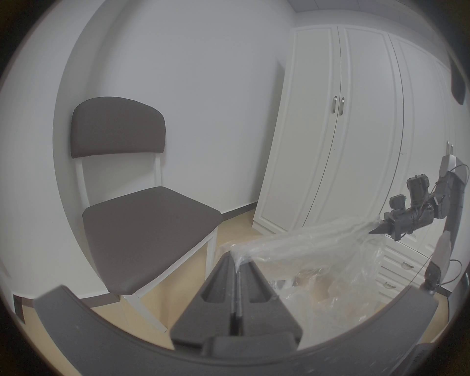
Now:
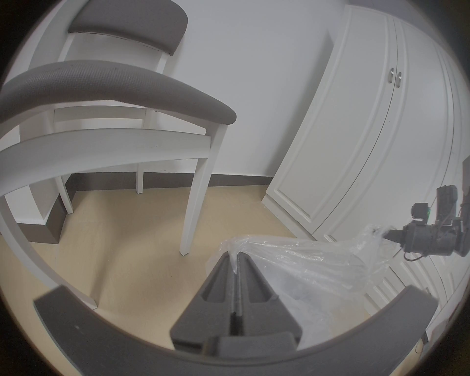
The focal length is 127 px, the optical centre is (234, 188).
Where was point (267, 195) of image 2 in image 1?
[255, 221]
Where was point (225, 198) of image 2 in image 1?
[224, 233]
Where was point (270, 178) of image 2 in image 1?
[255, 203]
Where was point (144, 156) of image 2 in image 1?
[193, 251]
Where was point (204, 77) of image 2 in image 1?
[188, 156]
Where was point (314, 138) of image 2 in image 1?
[279, 175]
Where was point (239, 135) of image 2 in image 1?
[223, 184]
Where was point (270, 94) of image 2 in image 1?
[239, 145]
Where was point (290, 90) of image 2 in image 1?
[254, 134]
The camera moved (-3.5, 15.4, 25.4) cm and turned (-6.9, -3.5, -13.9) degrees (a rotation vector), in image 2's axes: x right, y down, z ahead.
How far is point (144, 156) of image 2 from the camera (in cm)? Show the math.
Same point in image 1: (193, 251)
Lens distortion: too large to triangulate
Depth ≈ 12.9 cm
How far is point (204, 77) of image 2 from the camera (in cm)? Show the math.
Same point in image 1: (188, 156)
Lens distortion: too large to triangulate
Depth ≈ 42.1 cm
